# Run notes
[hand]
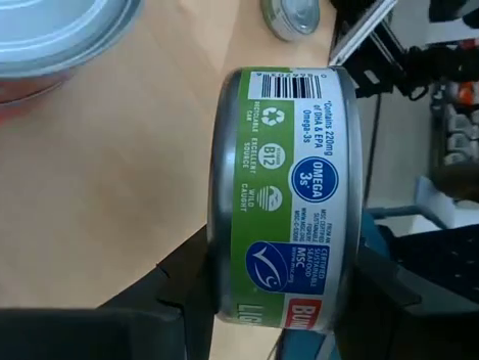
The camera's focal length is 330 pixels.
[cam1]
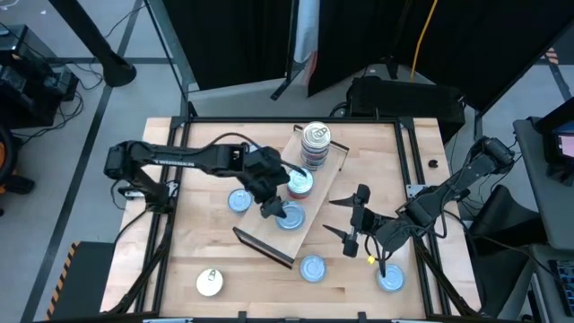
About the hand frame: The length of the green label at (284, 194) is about 7.0 centimetres.
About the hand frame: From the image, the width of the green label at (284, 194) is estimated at 2.6 centimetres.
